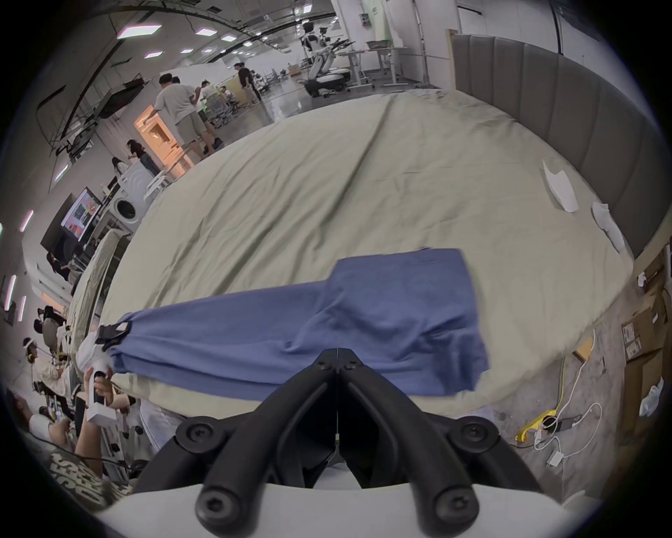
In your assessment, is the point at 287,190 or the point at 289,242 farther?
the point at 287,190

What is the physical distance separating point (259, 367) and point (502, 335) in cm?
29.8

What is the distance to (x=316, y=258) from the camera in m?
0.296

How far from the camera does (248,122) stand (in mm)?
3087

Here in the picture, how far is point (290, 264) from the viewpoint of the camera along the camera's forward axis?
0.301 m

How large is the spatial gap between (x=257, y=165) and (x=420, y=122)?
519mm

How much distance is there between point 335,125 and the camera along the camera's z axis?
1.836ft

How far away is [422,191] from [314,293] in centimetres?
25.3

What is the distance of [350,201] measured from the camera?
340mm

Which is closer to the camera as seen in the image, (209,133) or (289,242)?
(289,242)

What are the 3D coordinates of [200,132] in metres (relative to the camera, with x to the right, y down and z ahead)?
(-2.064, -2.080, 2.084)

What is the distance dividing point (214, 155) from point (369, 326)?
45.55 inches

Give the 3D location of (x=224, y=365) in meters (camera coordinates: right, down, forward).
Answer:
(-0.151, 0.131, 0.224)

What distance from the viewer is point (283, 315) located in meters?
0.249

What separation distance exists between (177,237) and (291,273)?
1.510 ft

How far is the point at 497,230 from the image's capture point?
0.238m

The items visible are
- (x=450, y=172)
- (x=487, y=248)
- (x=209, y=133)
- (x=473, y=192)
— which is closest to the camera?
(x=487, y=248)

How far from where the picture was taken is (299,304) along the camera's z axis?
0.251 m

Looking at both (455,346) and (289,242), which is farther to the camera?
(289,242)

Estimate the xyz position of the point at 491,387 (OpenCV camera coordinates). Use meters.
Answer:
(0.171, 0.130, 0.148)

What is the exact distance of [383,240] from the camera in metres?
0.283

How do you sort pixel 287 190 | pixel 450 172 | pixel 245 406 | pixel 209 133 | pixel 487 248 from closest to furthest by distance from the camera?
1. pixel 245 406
2. pixel 487 248
3. pixel 450 172
4. pixel 287 190
5. pixel 209 133

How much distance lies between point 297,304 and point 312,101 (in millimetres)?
3829
